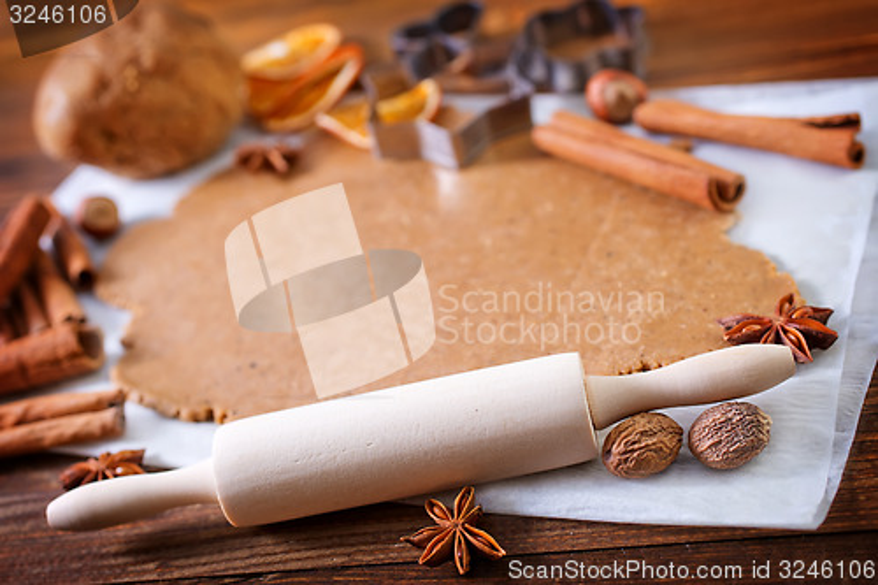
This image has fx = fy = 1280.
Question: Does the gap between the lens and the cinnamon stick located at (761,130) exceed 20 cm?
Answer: yes

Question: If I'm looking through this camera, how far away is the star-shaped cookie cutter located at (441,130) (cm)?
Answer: 49.4 cm

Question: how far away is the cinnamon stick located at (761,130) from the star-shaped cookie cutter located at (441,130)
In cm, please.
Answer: 12.0 cm

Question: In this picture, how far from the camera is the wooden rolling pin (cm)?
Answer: 37.1 cm

